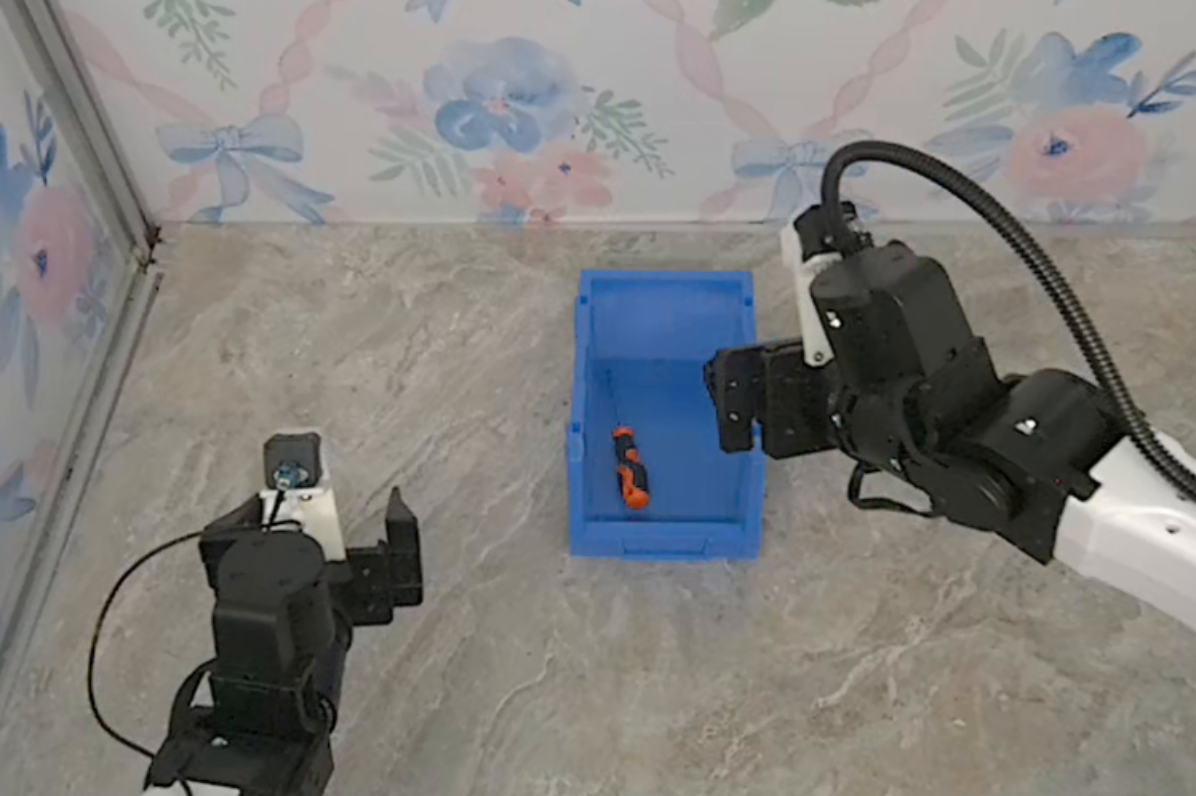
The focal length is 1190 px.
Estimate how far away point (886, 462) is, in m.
0.626
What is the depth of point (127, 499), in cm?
102.9
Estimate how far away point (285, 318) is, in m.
1.155
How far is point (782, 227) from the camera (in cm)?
124.8
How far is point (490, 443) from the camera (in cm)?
106.3
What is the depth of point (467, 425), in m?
1.080
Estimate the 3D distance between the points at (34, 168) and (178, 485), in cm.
31.9
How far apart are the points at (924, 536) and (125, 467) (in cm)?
69.7
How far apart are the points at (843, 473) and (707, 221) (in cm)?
33.7
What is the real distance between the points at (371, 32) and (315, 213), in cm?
24.8
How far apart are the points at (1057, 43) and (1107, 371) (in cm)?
66.5
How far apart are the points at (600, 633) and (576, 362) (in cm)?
22.0
